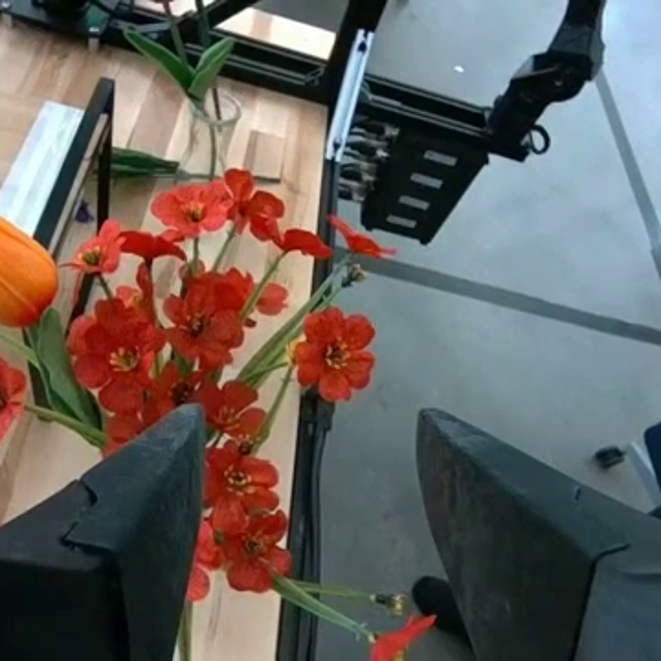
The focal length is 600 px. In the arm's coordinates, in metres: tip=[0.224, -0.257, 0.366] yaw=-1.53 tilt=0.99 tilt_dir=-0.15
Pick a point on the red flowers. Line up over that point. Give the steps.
Red flowers: pixel (204, 351)
Spot straight below the gripper: below the picture
Offset right in the picture ~ -0.005 m
Offset up in the picture ~ 0.086 m
Picture right, in the arm's axes = (cos(yaw), sin(yaw)) = (cos(-1.53), sin(-1.53)) = (0.041, -0.999)
Picture up, in the arm's axes = (-sin(yaw), cos(yaw)) = (0.999, 0.041)
Move = offset right * picture right + offset up * picture up = -0.005 * (0.041, -0.999) + 0.086 * (0.999, 0.041) = (0.086, 0.009) m
Target = tip + move = (0.224, -0.257) + (0.086, 0.009) = (0.310, -0.248) m
Distance to move = sqrt(0.086**2 + 0.009**2) = 0.086 m
Lined up already (within 0.02 m)? 0.086 >= 0.02, so no
